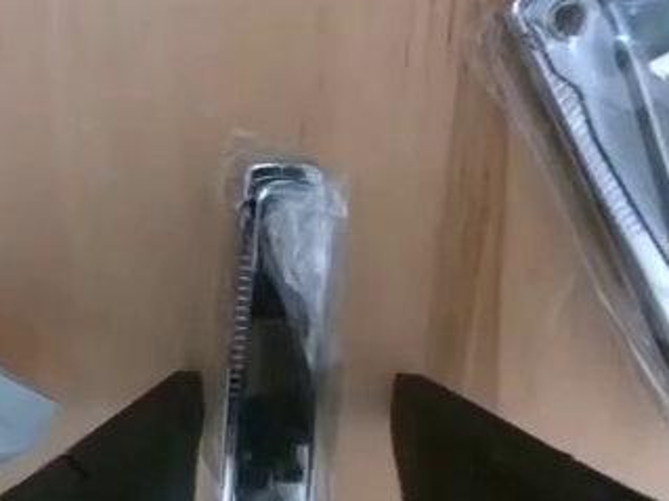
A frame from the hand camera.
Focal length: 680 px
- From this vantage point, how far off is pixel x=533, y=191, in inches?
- 4.5 inches.
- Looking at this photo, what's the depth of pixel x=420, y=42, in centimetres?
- 10.5 centimetres.
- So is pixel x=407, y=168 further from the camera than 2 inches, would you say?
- Yes.
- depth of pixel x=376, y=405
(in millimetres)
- 118 millimetres.
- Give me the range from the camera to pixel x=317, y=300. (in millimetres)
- 103 millimetres.
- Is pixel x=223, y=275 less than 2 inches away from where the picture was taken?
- No.
